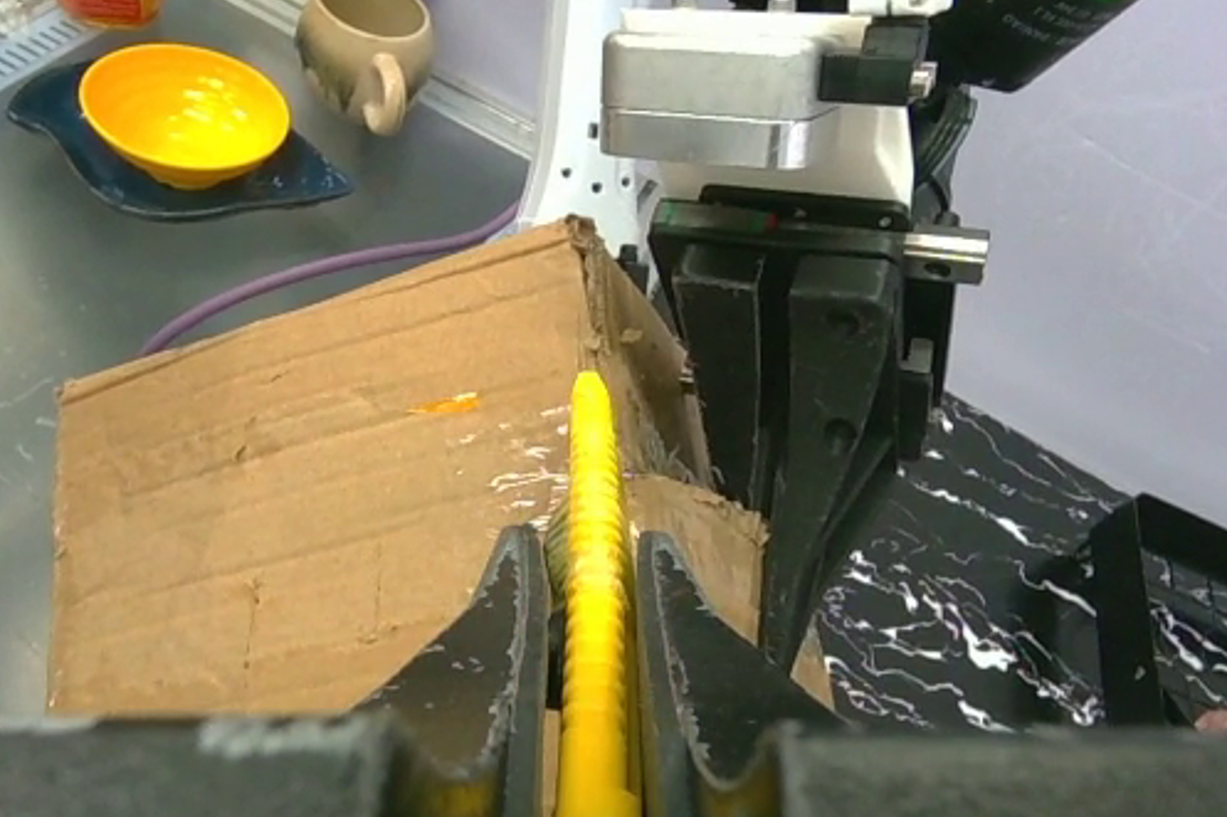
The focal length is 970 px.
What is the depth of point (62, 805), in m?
0.032
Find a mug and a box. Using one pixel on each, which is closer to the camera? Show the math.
Mug: at (364, 30), depth ≈ 73.5 cm
Box: at (287, 492), depth ≈ 24.9 cm
Compare the depths: 24.9 < 73.5
Closer: box
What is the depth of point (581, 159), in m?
0.511
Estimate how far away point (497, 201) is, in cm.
76.9
